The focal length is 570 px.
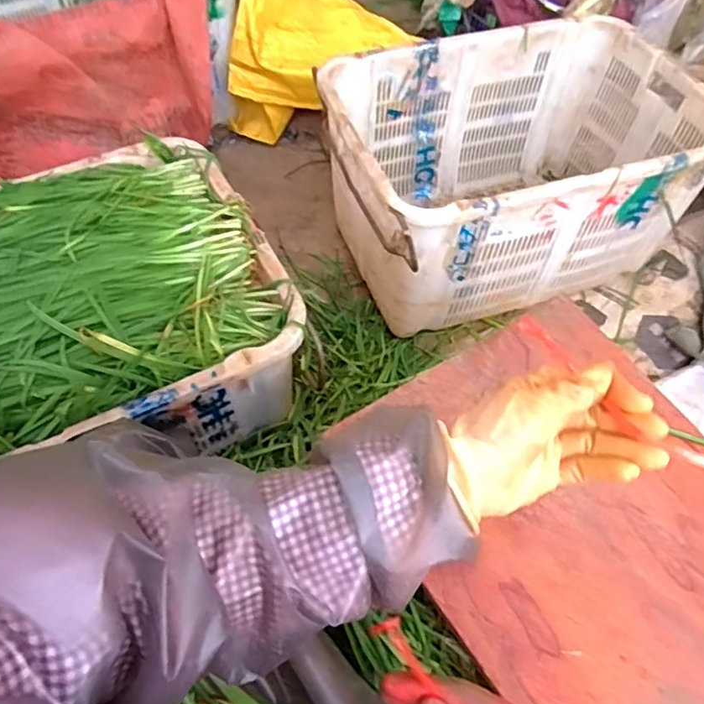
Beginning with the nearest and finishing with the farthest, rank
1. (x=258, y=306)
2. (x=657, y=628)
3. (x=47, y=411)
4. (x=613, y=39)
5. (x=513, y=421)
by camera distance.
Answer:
(x=513, y=421) → (x=657, y=628) → (x=47, y=411) → (x=258, y=306) → (x=613, y=39)

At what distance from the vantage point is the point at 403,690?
0.363m

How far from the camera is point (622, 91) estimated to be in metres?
1.349

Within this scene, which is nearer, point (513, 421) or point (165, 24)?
point (513, 421)

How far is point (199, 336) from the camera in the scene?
2.291 ft

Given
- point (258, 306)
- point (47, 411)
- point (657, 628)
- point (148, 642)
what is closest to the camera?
point (148, 642)

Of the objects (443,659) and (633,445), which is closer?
(633,445)

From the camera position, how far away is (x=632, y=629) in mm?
560

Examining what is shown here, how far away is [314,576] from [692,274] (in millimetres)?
1263

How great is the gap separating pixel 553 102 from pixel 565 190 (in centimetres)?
56.2

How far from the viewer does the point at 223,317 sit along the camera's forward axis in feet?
2.366

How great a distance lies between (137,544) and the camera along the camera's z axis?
0.269 metres

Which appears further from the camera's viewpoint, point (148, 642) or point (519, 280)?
point (519, 280)

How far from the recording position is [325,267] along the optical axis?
130.2cm

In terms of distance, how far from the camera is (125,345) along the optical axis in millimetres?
646

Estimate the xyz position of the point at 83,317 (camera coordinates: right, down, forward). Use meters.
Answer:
(-0.320, -0.040, 0.672)

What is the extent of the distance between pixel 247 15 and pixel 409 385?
3.270 ft

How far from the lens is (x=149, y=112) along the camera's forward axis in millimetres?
1237

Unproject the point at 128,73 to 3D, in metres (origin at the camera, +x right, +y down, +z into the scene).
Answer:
(-0.454, -0.562, 1.178)

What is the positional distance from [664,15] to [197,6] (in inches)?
45.25

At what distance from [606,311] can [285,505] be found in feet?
3.540

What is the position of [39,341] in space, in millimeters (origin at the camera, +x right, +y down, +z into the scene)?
(-358, -12, 643)

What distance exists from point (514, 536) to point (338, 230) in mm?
931
